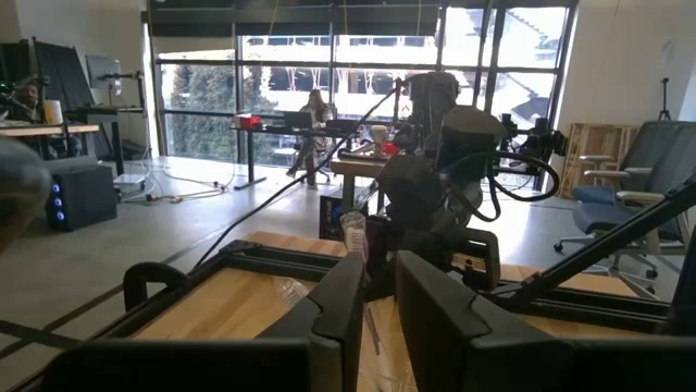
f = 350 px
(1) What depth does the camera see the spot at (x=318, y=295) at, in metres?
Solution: 0.07 m.
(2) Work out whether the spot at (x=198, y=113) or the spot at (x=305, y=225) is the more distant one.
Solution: The spot at (x=198, y=113).
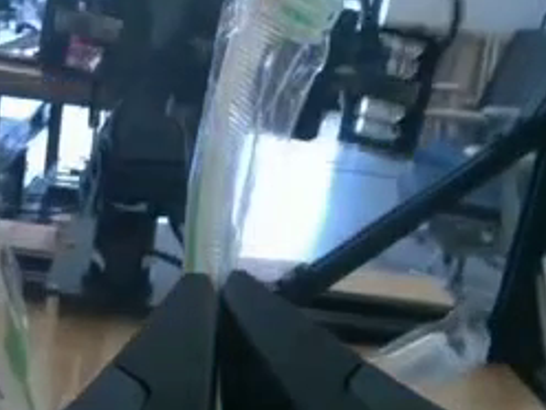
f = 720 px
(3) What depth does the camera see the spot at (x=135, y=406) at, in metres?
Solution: 0.06 m.
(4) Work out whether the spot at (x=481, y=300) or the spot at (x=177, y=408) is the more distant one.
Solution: The spot at (x=481, y=300).
